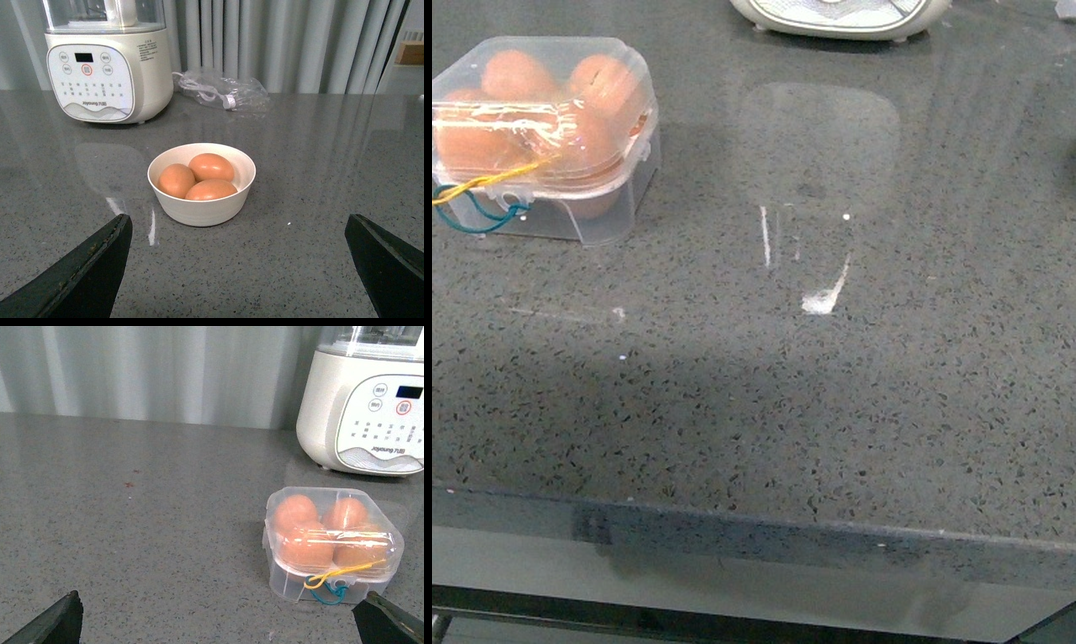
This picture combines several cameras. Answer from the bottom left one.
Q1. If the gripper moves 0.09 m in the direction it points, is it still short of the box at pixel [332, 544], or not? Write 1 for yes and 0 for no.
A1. 1

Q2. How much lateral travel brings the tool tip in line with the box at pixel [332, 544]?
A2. 10.3 cm right

